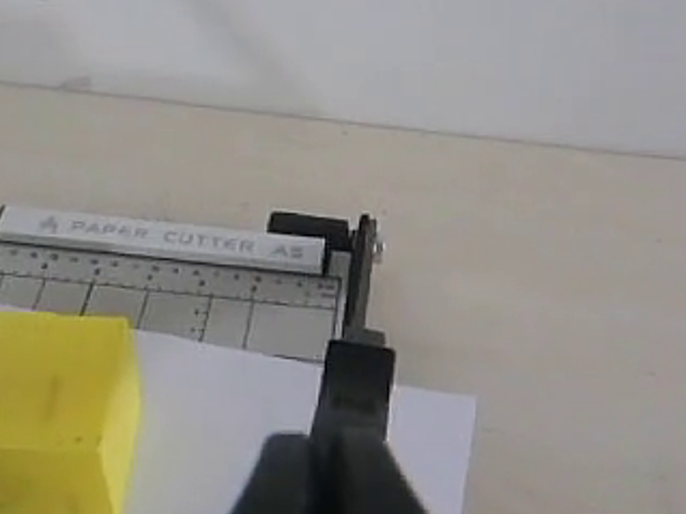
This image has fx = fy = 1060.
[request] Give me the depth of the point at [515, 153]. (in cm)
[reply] I'd estimate 63.4 centimetres.
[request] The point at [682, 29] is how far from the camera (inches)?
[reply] 22.2 inches, roughly.
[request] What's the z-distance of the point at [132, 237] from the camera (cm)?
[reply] Its depth is about 51.7 centimetres.
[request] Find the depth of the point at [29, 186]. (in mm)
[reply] Around 603 millimetres.
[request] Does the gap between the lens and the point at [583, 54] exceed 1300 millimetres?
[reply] nope
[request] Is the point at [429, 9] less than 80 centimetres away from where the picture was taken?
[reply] yep
